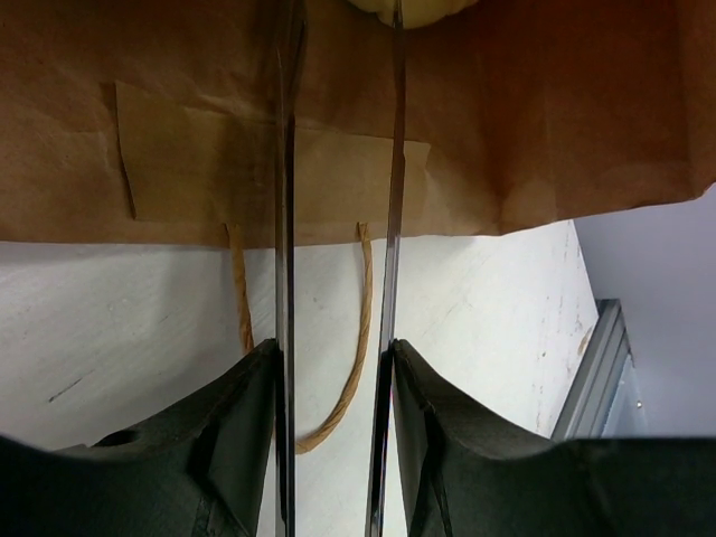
Prompt: Give me the range from the camera to point column 483, row 347.
Response: The camera is separated from point column 483, row 347 by 11.5in.

Prompt: I'd like to know the distance between point column 483, row 347 and point column 531, row 41.
Response: A straight line from point column 483, row 347 to point column 531, row 41 would be 7.2in long.

Prompt: Quick check: how far is point column 215, row 328 from point column 681, row 26?
Response: Between point column 215, row 328 and point column 681, row 26, the distance is 8.8in.

Prompt: Pick the farther one: point column 82, row 188 or point column 215, row 328.
Response: Checking point column 82, row 188 against point column 215, row 328, the farther from the camera turns out to be point column 215, row 328.

Prompt: Compute the norm of the vector from point column 82, row 188 to point column 472, row 302.
Response: Point column 82, row 188 and point column 472, row 302 are 8.8in apart.

Prompt: I'd like to know which is nearer the camera: point column 681, row 26 or point column 472, row 302.
Response: Of point column 472, row 302 and point column 681, row 26, the one nearer the lens is point column 681, row 26.

